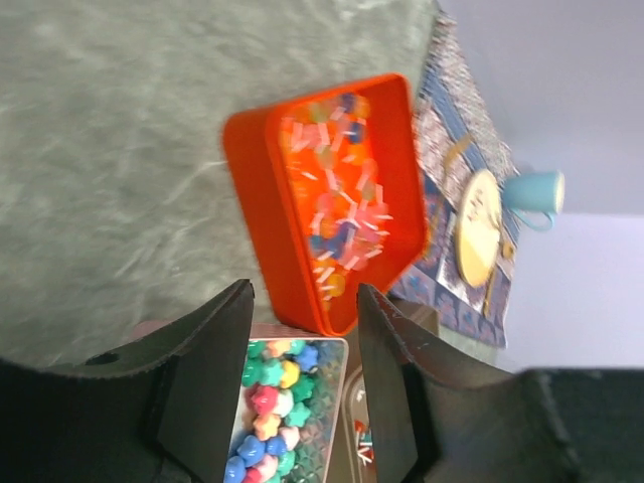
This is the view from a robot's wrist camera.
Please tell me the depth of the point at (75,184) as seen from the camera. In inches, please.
Roughly 8.4 inches from the viewpoint.
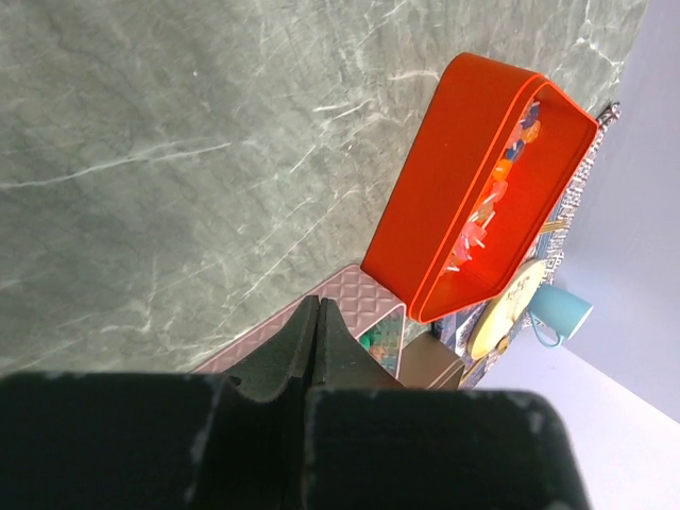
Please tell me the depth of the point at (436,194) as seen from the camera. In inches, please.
Roughly 10.9 inches from the viewpoint.
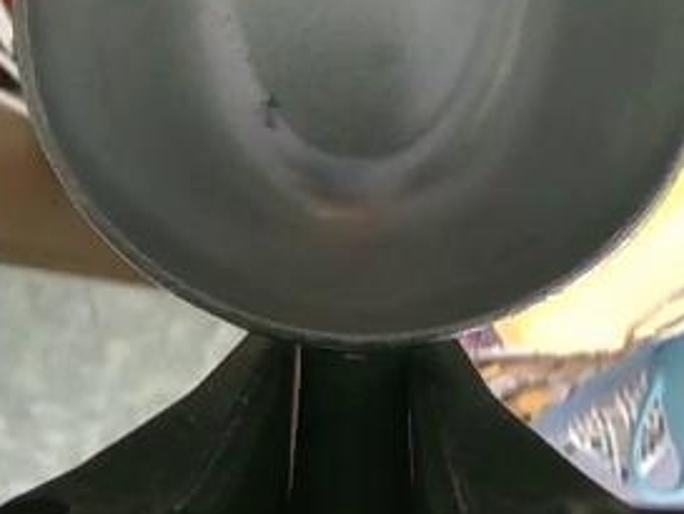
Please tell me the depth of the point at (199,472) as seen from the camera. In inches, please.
Roughly 3.4 inches from the viewpoint.
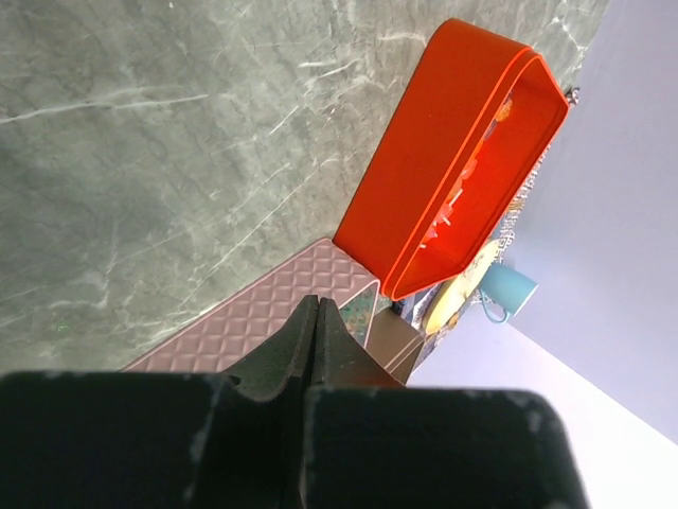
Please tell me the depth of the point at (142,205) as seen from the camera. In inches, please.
Roughly 6.7 inches from the viewpoint.
